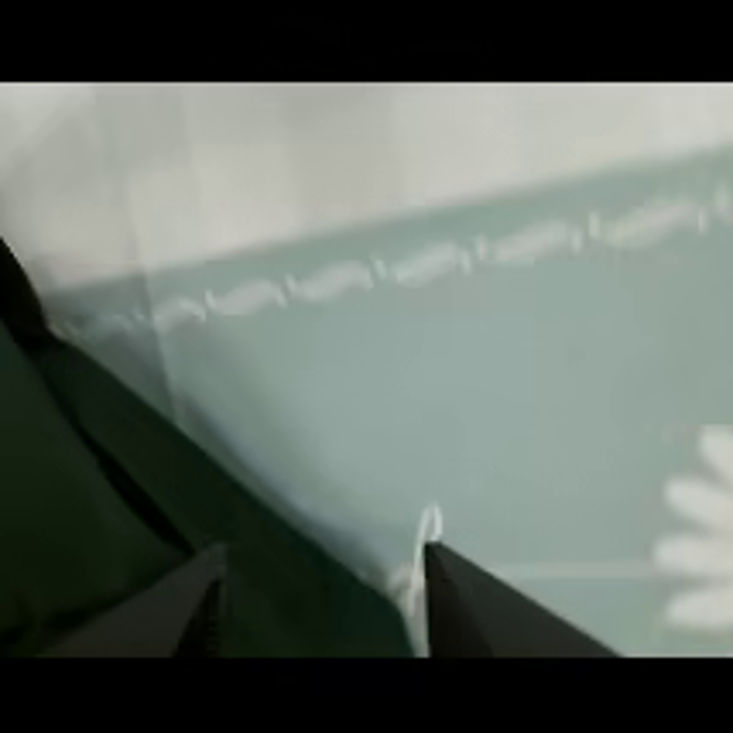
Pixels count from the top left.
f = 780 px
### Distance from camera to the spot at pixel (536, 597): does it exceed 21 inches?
No.

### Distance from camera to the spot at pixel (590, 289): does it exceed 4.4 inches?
Yes.

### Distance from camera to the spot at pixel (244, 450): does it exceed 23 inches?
No.

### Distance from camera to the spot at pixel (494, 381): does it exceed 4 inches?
Yes.

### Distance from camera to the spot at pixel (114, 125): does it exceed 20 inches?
No.

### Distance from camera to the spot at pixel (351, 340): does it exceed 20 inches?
No.

